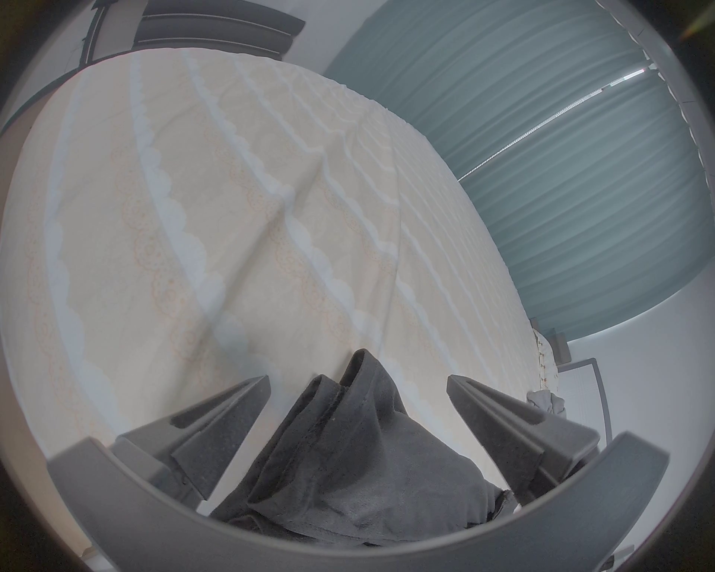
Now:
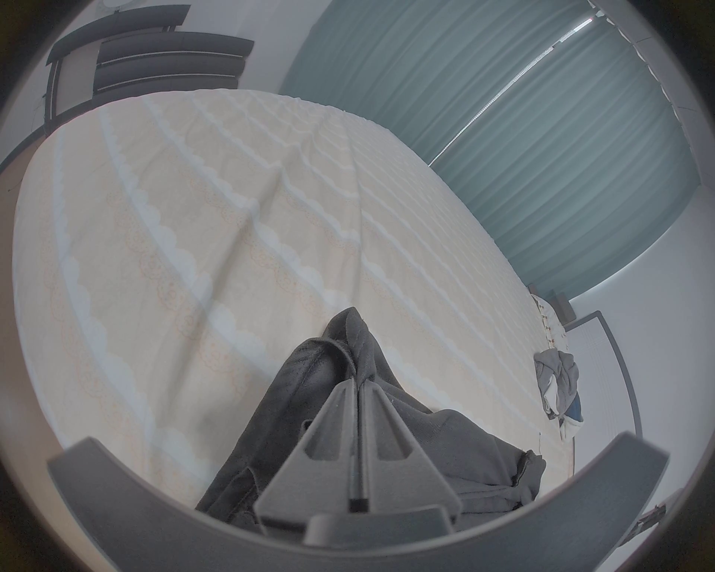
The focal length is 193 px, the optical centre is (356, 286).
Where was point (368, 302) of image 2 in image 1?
[396, 330]
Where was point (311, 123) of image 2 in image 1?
[356, 114]
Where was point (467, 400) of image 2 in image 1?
[467, 439]
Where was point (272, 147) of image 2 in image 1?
[313, 130]
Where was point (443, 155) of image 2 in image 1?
[473, 173]
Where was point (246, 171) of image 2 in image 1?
[283, 150]
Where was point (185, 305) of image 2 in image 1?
[186, 314]
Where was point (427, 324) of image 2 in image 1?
[446, 357]
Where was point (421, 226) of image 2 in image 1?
[450, 247]
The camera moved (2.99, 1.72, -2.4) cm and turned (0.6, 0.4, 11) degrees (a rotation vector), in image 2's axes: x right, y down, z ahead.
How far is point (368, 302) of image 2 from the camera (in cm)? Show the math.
Match in image 1: (396, 330)
Lens distortion: small
Corrected for the turn = (396, 330) rotated by (-0.6, -0.4, -11) degrees = (403, 324)
Parallax in x = 403 - 368 = 35 px
Pixels from centre = 403 - 356 = 47 px
Depth = (focal length * move right - pixels from centre * move ahead) / parallax = (193 * 2.99 - 47 * (-2.4)) / 35 = (577.07 - (-112.8)) / 35 = 689.87 / 35 = 19.7 cm
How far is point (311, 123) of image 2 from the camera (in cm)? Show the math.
Match in image 1: (356, 114)
Lens distortion: too large to triangulate
Depth ~ 35.9 cm
